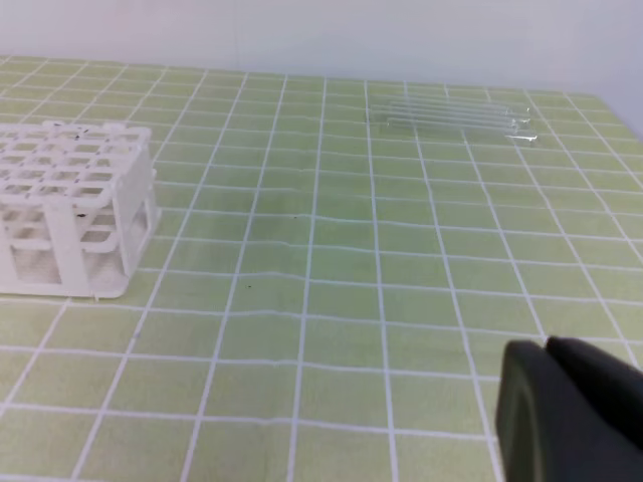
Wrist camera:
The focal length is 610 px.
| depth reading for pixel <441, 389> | 32 cm. |
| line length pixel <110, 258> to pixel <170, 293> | 4 cm. |
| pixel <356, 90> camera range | 71 cm. |
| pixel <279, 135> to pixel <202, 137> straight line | 7 cm. |
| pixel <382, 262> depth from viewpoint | 42 cm. |
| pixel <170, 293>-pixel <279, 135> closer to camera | Pixel <170, 293>. |
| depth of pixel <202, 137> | 58 cm. |
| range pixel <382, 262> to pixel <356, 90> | 35 cm. |
